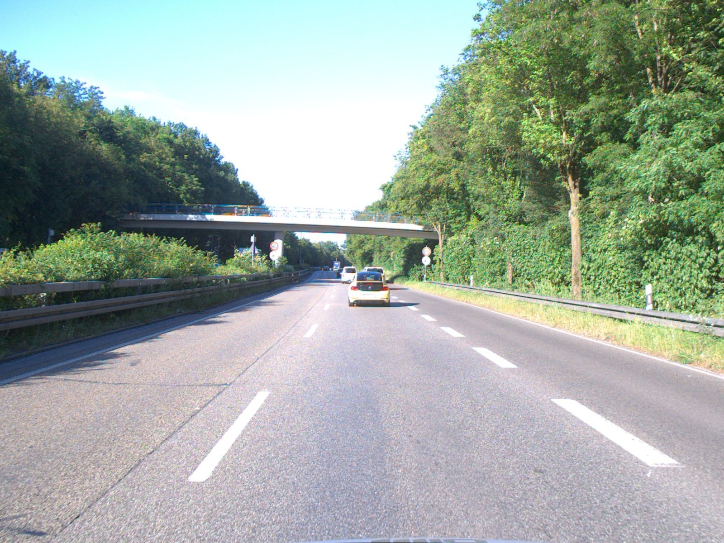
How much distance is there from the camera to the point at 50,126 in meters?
53.7

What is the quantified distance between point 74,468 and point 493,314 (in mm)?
22808

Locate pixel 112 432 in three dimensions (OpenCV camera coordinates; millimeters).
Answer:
(-2392, 1472, 7113)

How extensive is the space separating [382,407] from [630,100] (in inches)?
594

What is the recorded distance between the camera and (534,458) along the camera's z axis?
20.3 ft

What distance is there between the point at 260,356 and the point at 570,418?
7.06 metres

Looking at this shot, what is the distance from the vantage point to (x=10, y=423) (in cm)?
746

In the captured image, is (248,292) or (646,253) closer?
(646,253)

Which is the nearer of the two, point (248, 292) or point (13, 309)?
point (13, 309)

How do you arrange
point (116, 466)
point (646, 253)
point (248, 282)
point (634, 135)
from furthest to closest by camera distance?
point (248, 282), point (646, 253), point (634, 135), point (116, 466)

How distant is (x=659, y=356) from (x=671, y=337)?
426 millimetres

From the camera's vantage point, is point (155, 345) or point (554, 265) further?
point (554, 265)

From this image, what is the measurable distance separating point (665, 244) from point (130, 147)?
60502 millimetres

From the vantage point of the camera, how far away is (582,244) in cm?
2844

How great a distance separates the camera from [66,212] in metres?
58.6

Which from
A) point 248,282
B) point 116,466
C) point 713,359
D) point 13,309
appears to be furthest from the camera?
point 248,282

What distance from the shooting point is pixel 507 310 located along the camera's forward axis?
28542 mm

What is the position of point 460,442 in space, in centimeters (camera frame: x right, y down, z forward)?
(92, 151, 678)

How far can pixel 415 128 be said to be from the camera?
71652 millimetres

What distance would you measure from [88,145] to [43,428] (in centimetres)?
6011

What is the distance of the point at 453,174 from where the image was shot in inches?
2336

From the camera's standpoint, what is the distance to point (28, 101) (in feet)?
178

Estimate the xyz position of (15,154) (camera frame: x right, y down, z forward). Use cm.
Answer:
(-2285, -735, 4910)
